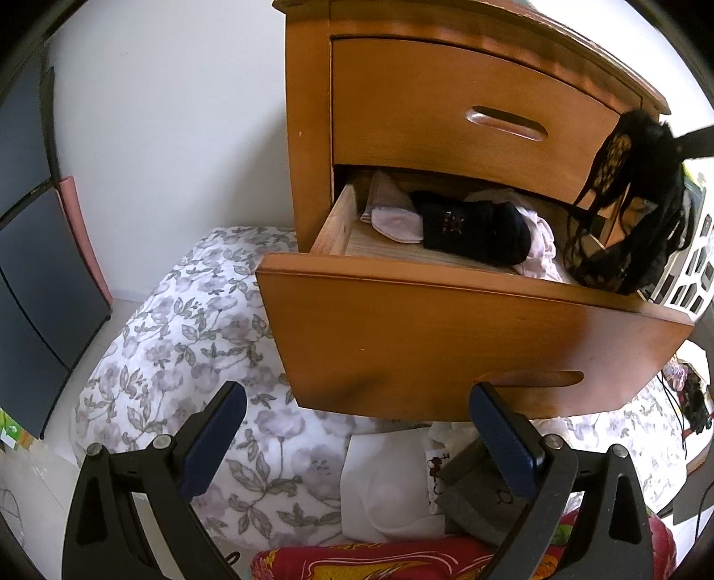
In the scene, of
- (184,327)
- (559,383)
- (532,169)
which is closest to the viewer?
(559,383)

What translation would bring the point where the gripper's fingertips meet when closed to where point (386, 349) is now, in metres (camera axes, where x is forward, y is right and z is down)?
(0.027, 0.018, -0.010)

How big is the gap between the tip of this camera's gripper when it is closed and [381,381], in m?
0.055

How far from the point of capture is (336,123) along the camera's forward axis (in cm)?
23.9

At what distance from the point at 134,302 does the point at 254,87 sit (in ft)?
4.146

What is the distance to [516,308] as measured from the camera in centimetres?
12.5

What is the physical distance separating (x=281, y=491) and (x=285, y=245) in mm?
545

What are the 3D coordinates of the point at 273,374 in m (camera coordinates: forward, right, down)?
(0.390, -0.124, 0.101)

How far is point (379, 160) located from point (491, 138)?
0.127m

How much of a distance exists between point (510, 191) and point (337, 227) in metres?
0.252

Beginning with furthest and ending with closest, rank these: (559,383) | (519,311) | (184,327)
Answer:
(184,327)
(559,383)
(519,311)

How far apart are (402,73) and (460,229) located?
0.662 feet

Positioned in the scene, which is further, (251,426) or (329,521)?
(251,426)

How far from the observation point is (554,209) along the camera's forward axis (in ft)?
1.150

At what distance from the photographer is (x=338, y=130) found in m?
0.244

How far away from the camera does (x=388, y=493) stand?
8.85 inches

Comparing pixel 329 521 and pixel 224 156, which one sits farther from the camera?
pixel 224 156

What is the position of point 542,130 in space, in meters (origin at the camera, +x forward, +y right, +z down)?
(0.201, 0.204, -0.192)

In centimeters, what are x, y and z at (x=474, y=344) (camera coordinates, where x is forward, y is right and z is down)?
(14.6, 6.8, 2.2)

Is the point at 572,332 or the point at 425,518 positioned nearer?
the point at 572,332

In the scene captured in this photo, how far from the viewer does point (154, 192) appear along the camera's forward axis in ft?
2.334

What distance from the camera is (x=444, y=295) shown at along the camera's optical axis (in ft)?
0.413

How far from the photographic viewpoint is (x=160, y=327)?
449 millimetres

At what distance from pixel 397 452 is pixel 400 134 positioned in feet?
1.142

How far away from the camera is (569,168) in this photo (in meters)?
0.217

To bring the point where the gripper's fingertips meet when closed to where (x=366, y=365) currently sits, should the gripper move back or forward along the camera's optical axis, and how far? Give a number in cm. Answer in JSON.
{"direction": "forward", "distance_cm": 3.9}

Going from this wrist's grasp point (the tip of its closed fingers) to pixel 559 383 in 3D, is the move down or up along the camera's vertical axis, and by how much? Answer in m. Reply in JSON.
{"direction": "down", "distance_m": 0.025}
